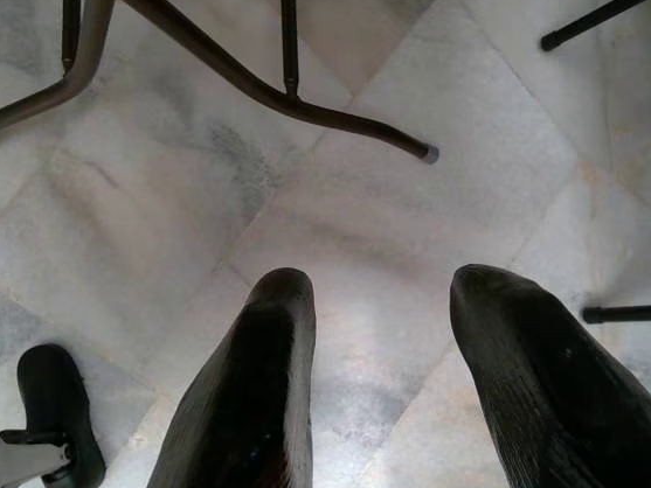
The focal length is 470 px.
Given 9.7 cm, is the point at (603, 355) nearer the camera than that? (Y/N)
Y
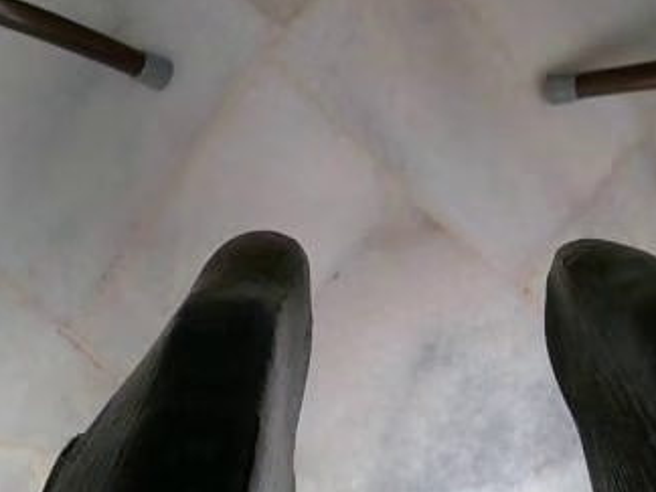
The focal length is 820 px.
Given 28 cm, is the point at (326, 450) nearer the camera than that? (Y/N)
N
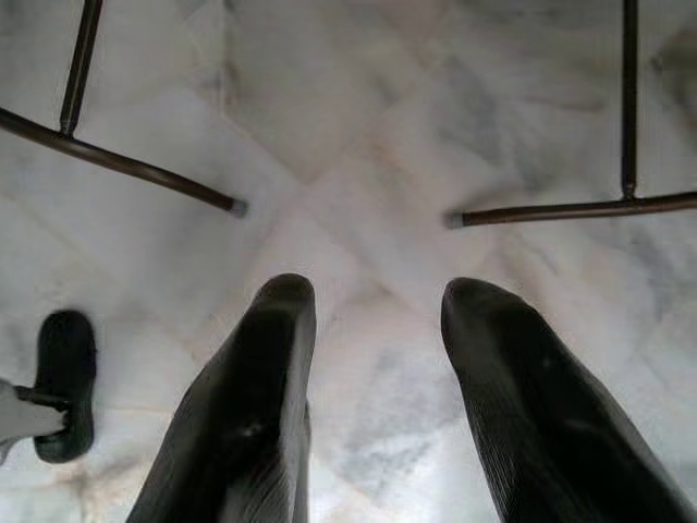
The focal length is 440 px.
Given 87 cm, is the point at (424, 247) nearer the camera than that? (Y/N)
Y
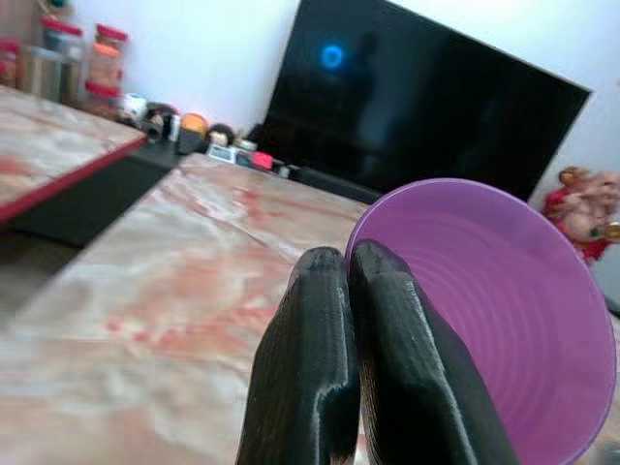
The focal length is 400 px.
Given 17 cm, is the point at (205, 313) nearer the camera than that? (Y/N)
N
